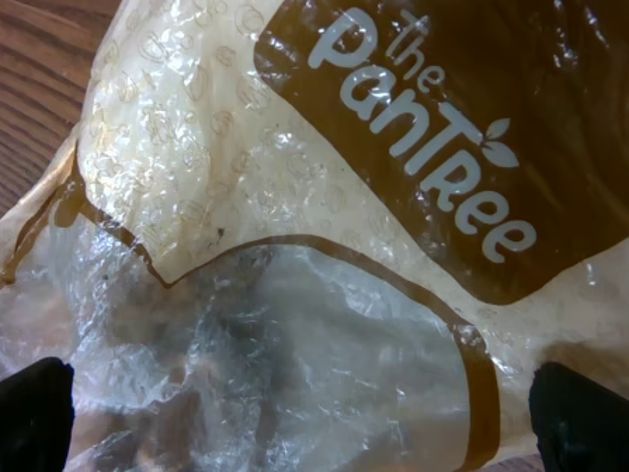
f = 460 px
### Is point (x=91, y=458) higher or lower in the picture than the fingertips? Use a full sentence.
In the picture, point (x=91, y=458) appears lower than the fingertips.

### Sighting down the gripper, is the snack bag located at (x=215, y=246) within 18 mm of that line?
no

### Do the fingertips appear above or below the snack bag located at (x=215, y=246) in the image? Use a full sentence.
In the image, the fingertips are below the snack bag located at (x=215, y=246).

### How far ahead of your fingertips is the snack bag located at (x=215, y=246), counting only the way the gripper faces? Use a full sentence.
The approach depth from the fingertips to the snack bag located at (x=215, y=246) is about 1.7 cm.

